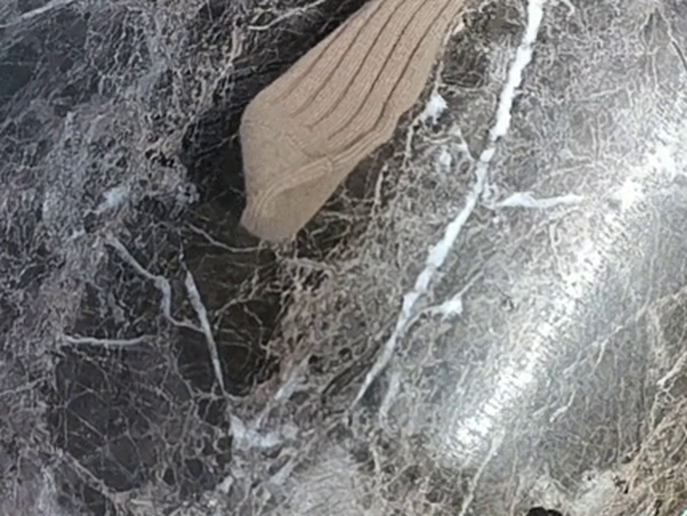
* **point (412, 277) camera distance:** 19.2 cm
* **Euclidean point (532, 286)–point (457, 117):** 6.7 cm
* **point (457, 117) z-depth:** 19.0 cm
* **estimated depth of point (166, 66):** 18.7 cm
* **Euclidean distance point (537, 365) to point (166, 66):** 17.7 cm
